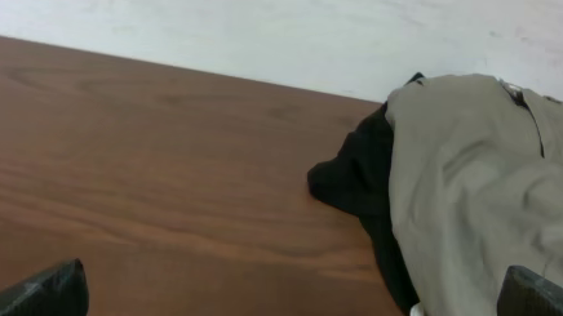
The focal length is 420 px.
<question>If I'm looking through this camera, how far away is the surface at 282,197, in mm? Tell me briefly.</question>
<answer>From the lens, the surface at 282,197 is about 397 millimetres away.</answer>
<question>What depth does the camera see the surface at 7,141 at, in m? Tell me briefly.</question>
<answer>Relative to the camera, the surface at 7,141 sits at a depth of 0.402 metres.</answer>
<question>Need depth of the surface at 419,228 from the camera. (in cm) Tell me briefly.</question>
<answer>The distance between the lens and the surface at 419,228 is 29.5 centimetres.</answer>
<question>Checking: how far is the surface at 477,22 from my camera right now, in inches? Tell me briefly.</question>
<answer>In this image, the depth of the surface at 477,22 is roughly 21.6 inches.</answer>
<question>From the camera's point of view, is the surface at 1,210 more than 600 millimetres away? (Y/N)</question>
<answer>N</answer>
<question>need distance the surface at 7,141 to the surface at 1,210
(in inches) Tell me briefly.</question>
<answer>The surface at 7,141 and the surface at 1,210 are 4.1 inches apart.</answer>
